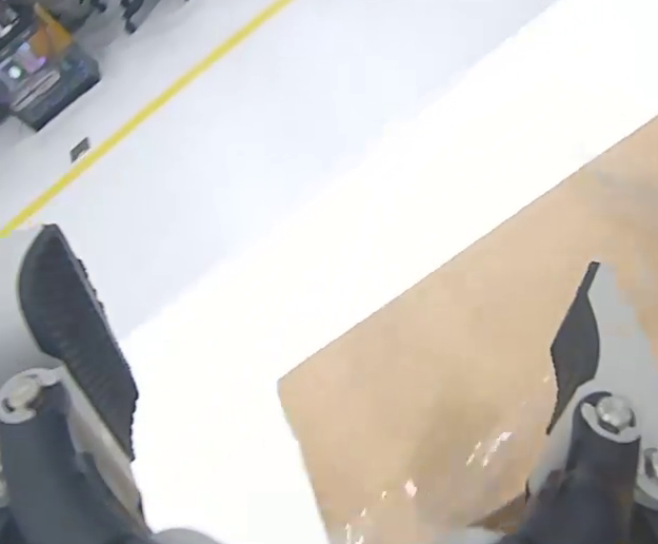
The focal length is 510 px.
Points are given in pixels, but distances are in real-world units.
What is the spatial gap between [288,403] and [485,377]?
0.110m

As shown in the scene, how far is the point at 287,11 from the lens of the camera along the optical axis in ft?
6.889

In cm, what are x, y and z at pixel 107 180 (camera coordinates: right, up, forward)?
(-92.6, 38.0, 207.9)

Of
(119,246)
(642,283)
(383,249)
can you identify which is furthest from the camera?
(119,246)

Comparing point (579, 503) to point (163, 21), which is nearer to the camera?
point (579, 503)

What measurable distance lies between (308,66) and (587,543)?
6.341 feet

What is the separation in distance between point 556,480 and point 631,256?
194 millimetres

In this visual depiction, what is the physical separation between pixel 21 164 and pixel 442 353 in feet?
9.516

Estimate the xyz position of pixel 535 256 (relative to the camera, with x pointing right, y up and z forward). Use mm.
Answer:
(106, 8, 259)

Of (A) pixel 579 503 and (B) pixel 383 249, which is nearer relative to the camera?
(A) pixel 579 503

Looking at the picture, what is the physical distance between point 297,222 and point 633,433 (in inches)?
20.21

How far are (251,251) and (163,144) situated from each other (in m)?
1.617

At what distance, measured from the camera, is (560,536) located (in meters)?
0.068

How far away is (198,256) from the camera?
1603mm

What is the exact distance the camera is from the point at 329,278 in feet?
1.723

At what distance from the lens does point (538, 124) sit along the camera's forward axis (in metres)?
0.493

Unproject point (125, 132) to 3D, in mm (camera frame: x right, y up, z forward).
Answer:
(-913, 626, 2220)

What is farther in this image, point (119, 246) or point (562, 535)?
point (119, 246)

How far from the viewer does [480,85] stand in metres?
0.549

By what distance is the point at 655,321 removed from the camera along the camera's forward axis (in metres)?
0.216

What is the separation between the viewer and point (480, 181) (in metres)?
0.495

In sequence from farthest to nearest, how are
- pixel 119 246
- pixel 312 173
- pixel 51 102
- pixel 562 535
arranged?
pixel 51 102 → pixel 119 246 → pixel 312 173 → pixel 562 535

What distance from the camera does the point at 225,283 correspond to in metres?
0.591
